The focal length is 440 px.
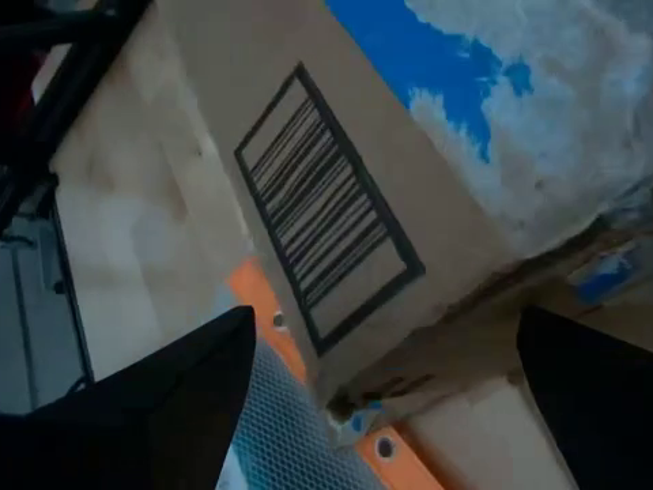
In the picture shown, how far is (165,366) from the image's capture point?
73 mm

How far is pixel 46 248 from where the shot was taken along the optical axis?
547mm

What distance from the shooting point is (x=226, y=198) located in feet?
1.201

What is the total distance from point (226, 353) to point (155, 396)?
0.023 metres

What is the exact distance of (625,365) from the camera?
7.2cm

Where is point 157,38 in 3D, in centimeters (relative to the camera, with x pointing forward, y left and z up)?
(46.8, 17.7, 21.6)

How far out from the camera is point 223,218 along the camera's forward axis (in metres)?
0.363

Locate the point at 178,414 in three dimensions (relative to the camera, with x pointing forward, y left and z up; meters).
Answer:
(0.069, 0.023, -0.026)

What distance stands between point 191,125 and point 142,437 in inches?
15.26

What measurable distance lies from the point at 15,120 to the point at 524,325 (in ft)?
2.308

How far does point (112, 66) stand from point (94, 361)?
332 mm

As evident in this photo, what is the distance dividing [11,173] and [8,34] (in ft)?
0.612

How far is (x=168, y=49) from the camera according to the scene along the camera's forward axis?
452mm

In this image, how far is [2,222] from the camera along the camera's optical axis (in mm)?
622

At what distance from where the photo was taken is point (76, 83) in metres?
0.560

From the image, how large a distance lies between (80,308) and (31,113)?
289 mm

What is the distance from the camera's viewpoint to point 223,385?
8.7 centimetres

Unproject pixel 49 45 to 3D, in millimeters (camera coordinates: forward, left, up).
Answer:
(515, 317, 228)
